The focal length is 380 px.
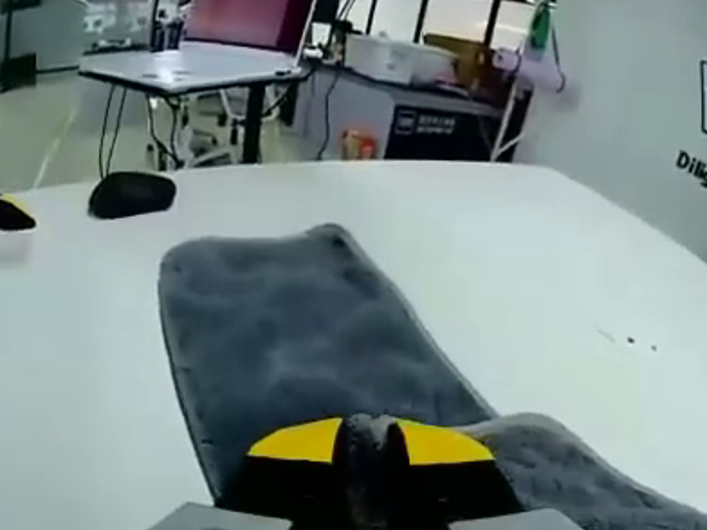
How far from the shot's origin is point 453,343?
0.290m

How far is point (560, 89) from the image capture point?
195.3cm

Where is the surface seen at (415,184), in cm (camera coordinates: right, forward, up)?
(9.6, 57.5, 12.4)

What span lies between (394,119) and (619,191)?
1.533 metres

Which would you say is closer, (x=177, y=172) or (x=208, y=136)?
(x=177, y=172)

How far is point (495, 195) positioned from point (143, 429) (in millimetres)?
607

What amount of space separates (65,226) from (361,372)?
0.339 meters

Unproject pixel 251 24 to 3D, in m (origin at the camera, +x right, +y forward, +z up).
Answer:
(-0.192, 0.576, 0.436)

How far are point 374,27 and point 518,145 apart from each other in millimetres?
2871

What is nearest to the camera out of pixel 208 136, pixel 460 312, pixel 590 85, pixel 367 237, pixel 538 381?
pixel 538 381

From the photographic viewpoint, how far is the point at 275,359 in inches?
8.79

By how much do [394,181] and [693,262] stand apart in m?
0.677

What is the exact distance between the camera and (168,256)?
11.22 inches

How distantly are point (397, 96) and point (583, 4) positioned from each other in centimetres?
159.1

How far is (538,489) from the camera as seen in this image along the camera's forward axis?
15.7 centimetres

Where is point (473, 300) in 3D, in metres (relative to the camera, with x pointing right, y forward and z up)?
(0.112, 0.343, -0.034)

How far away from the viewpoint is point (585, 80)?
1.976 m

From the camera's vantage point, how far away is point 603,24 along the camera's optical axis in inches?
68.56

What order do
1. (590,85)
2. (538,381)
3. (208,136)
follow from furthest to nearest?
1. (208,136)
2. (590,85)
3. (538,381)

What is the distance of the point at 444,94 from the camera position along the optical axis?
6.905 feet

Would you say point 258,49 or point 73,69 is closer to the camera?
point 258,49

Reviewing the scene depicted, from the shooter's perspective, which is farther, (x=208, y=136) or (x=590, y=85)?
(x=208, y=136)

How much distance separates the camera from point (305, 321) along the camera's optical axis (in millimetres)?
255
